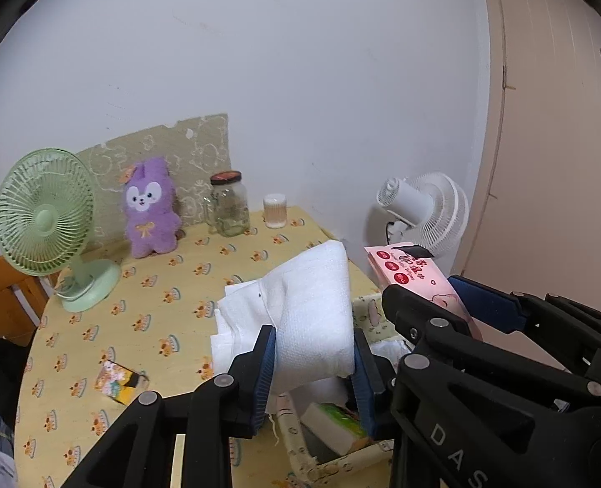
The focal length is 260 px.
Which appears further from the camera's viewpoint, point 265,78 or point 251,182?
point 251,182

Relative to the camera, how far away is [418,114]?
740 mm

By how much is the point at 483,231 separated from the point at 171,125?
4.142 ft

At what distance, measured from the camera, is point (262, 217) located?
26.32 inches

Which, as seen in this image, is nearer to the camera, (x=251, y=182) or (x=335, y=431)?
(x=335, y=431)

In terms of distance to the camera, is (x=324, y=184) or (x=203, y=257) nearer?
(x=203, y=257)

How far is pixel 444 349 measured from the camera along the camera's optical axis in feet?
0.214

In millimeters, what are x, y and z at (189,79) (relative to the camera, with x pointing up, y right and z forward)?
(392, -260, 471)

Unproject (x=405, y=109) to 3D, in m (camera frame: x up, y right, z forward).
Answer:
(0.453, 0.338, 0.713)

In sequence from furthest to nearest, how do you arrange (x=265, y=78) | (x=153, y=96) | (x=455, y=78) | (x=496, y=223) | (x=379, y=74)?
(x=496, y=223)
(x=455, y=78)
(x=379, y=74)
(x=265, y=78)
(x=153, y=96)

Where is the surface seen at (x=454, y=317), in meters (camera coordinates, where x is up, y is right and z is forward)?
(-0.026, 0.057, 0.080)

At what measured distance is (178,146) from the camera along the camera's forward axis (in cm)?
54.2

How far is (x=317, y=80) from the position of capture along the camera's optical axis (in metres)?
0.584

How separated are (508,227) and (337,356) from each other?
1.155m

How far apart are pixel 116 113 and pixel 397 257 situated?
654mm

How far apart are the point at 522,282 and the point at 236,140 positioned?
1.207 meters

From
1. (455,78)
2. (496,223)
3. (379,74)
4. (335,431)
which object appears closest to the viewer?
(335,431)

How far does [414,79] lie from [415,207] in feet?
1.490

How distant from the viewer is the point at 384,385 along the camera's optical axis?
69 millimetres

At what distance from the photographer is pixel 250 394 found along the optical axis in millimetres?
68

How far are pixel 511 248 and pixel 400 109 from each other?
0.751m

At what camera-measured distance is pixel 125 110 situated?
0.438 meters

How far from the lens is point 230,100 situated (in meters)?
0.536
